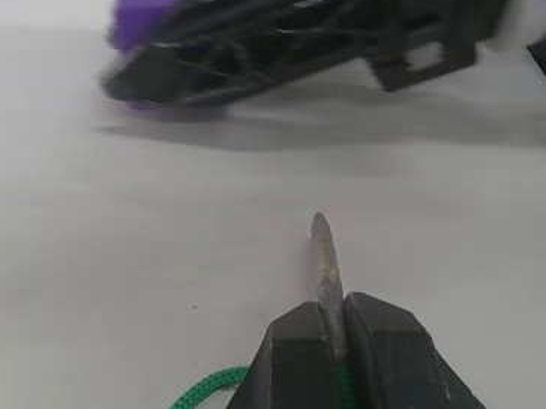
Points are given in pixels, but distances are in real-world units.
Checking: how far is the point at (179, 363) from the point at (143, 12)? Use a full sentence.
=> distance from the point at (179, 363) to the point at (143, 12) is roughly 3.9 in
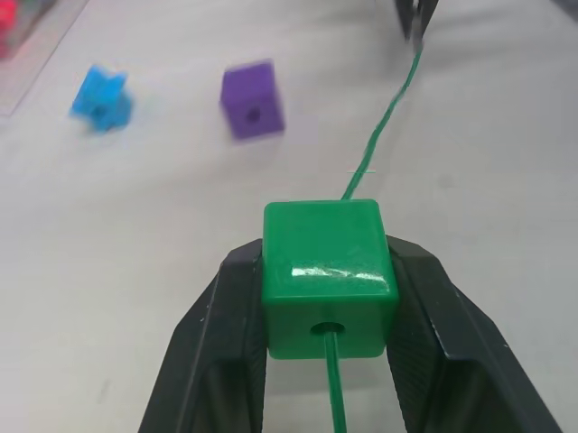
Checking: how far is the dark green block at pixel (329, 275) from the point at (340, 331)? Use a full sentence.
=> distance from the dark green block at pixel (329, 275) to the point at (340, 331) is roughly 0.6 in
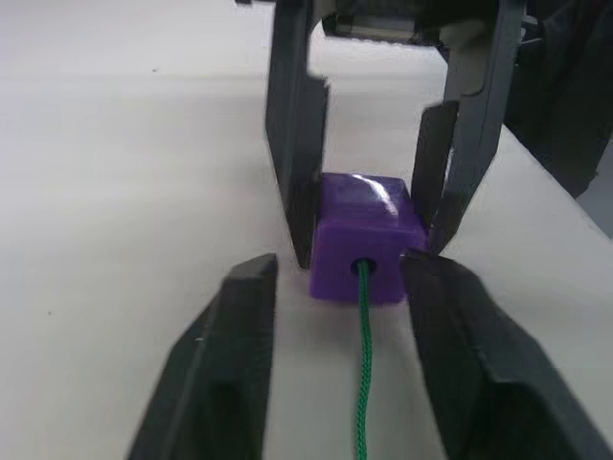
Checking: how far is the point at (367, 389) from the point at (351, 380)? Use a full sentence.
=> distance from the point at (367, 389) to the point at (351, 380) is roughly 0.2 in
